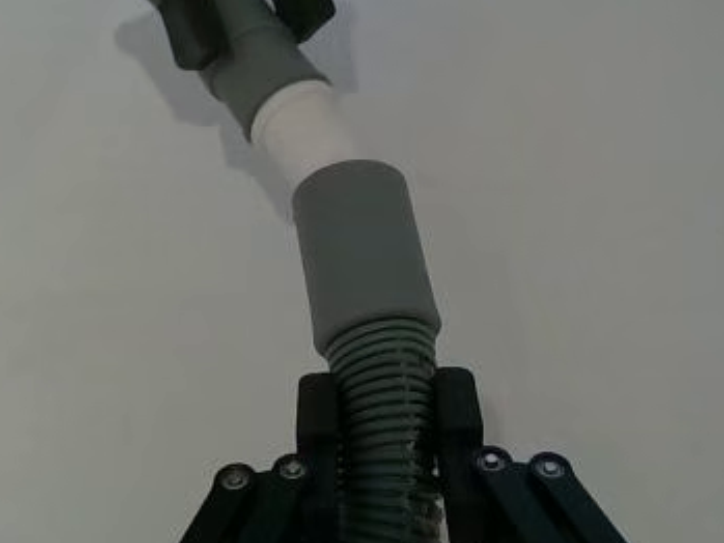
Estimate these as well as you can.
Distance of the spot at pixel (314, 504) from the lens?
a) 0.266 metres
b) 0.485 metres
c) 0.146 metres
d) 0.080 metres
c)
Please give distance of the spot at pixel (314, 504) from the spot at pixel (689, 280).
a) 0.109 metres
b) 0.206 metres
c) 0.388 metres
b)
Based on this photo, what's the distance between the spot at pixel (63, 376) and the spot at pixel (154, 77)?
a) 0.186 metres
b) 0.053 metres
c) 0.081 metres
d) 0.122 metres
d)
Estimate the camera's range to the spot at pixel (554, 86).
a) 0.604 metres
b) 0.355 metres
b)
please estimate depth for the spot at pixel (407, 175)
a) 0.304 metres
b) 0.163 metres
a)
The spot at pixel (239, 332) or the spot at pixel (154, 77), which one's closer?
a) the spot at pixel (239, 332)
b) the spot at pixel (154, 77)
a)
